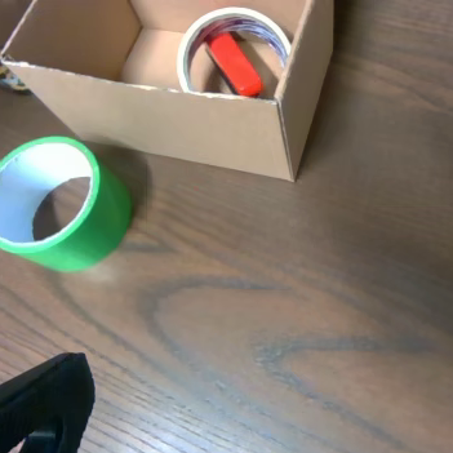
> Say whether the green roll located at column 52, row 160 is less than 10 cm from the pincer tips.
no
